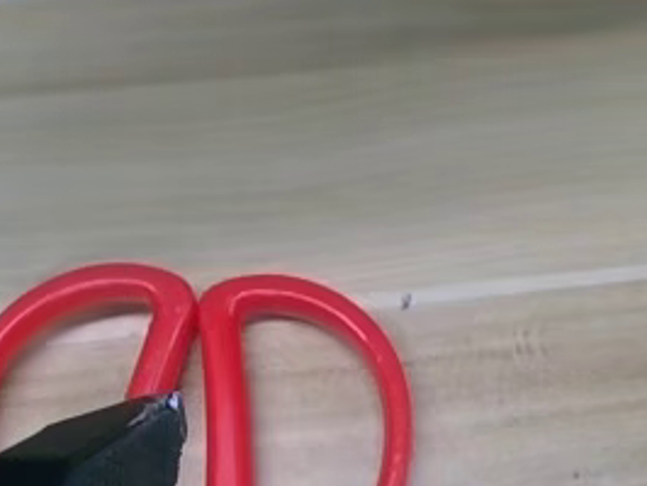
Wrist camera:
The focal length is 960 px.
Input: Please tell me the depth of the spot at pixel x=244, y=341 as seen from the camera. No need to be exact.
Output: about 0.22 m
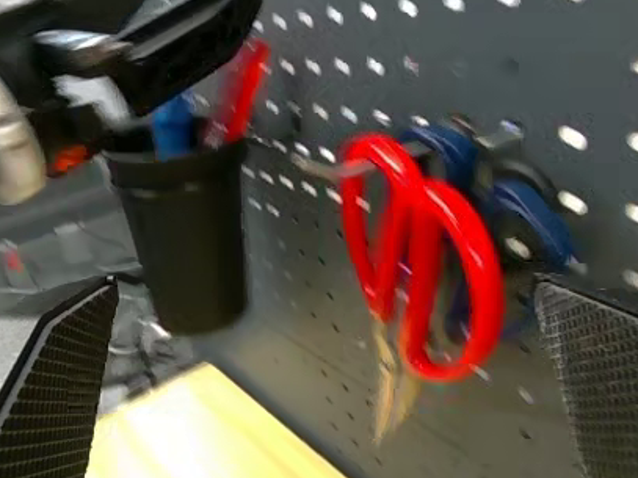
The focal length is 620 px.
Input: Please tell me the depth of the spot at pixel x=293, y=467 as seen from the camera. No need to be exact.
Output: about 0.48 m
